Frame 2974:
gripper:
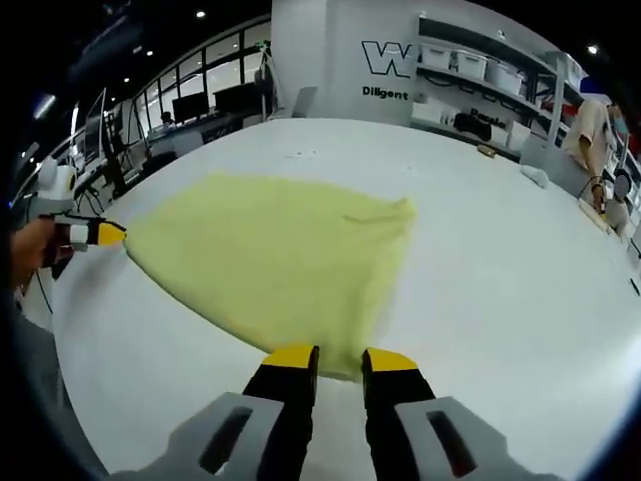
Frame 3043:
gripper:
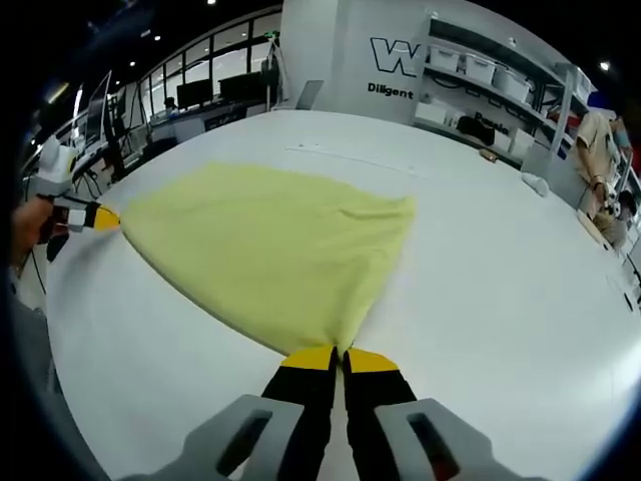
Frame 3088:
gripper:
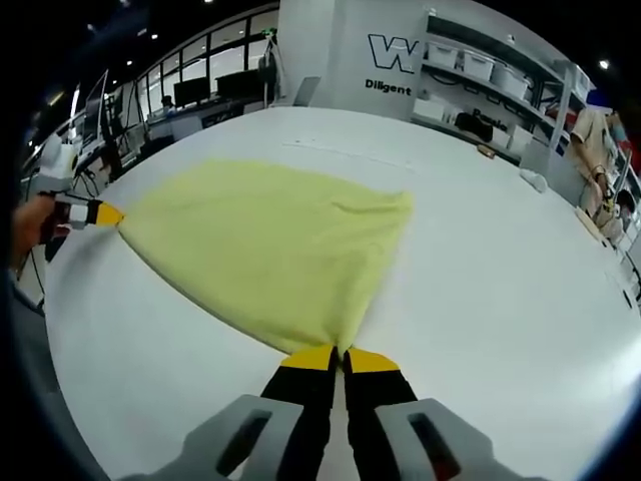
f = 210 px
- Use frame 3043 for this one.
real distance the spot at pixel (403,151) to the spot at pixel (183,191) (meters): 0.458
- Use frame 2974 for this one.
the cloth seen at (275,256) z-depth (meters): 0.184
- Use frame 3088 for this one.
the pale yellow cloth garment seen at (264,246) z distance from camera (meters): 0.170
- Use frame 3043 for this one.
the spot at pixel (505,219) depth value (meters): 0.269
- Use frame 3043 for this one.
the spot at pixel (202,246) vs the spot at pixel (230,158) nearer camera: spot at pixel (202,246)
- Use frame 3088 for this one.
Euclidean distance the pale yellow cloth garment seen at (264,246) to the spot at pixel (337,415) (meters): 0.136
